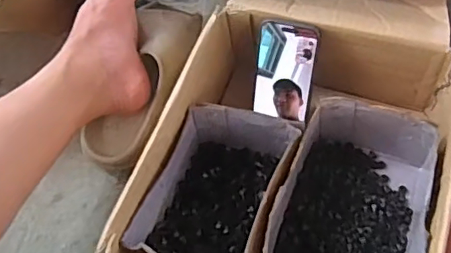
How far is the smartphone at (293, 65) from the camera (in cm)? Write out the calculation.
Opposite edges: (292, 21), (277, 117)
Real size across the view ~ 11.6 cm
Apparent size = sqrt((292 - 277)**2 + (117 - 21)**2) = 97 px
Focal length ~ 520 px
Depth = focal length * real size / apparent size = 520 * 11.6 / 97 = 62.2 cm
